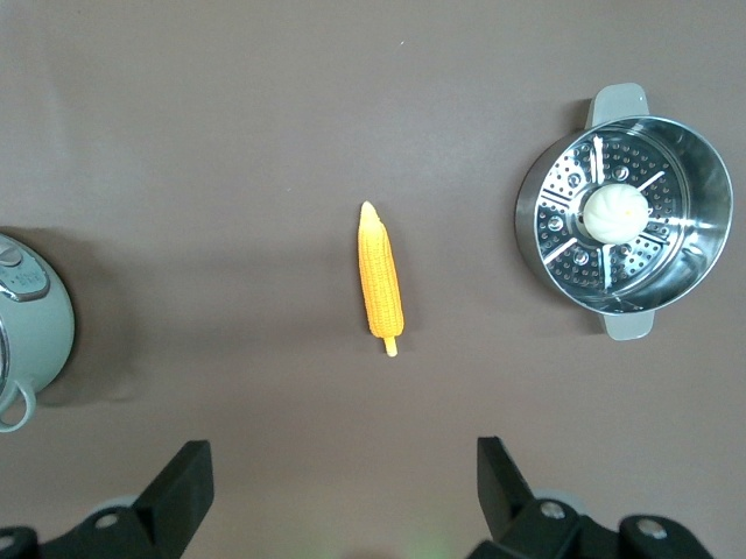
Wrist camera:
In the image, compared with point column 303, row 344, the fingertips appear lower.
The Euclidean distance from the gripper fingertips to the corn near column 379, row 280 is 42.1 centimeters.
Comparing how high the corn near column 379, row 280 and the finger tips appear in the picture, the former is higher.
